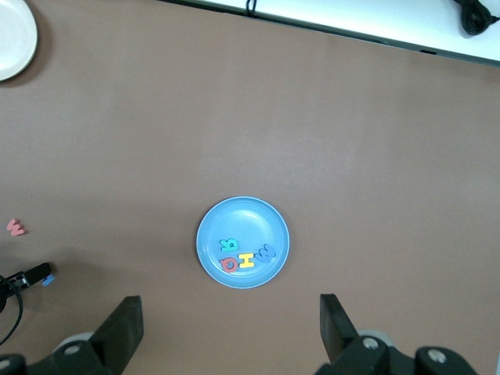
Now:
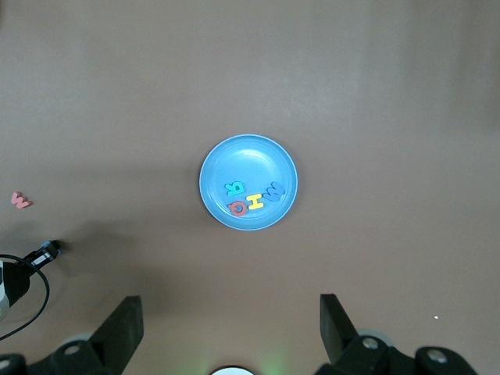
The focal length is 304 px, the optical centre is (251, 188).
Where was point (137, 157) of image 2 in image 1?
[142, 202]
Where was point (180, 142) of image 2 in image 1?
[184, 195]
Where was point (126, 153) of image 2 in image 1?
[131, 197]
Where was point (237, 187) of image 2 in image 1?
[231, 245]
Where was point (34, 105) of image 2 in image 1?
[55, 141]
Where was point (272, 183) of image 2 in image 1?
[265, 245]
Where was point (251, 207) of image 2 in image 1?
[241, 265]
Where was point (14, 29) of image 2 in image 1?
[56, 75]
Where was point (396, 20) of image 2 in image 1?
[388, 119]
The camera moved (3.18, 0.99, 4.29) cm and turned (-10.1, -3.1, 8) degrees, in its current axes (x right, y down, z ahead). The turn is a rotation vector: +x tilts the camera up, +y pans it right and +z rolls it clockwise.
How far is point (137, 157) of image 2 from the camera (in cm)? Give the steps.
In image 1: (142, 202)
Lens distortion: small
Without the rotation = (142, 202) rotated by (10.1, 3.1, -8) degrees = (159, 162)
Parallax in x = 159 − 137 = 22 px
Pixels from centre = 159 − 251 = -92 px
Depth = (focal length × move right − pixels from centre × move ahead) ÷ parallax = (304 × 3.18 − (-92) × 4.29) ÷ 22 = (966.72 − (-394.68)) ÷ 22 = 1361.4 ÷ 22 = 61.9 cm
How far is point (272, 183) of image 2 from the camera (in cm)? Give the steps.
In image 1: (265, 245)
Lens distortion: small
Without the rotation = (265, 245) rotated by (10.1, 3.1, -8) degrees = (285, 187)
Parallax in x = 285 − 272 = 13 px
Pixels from centre = 285 − 251 = 34 px
Depth = (focal length × move right − pixels from centre × move ahead) ÷ parallax = (304 × 3.18 − 34 × 4.29) ÷ 13 = (966.72 − 145.86) ÷ 13 = 820.86 ÷ 13 = 63.1 cm
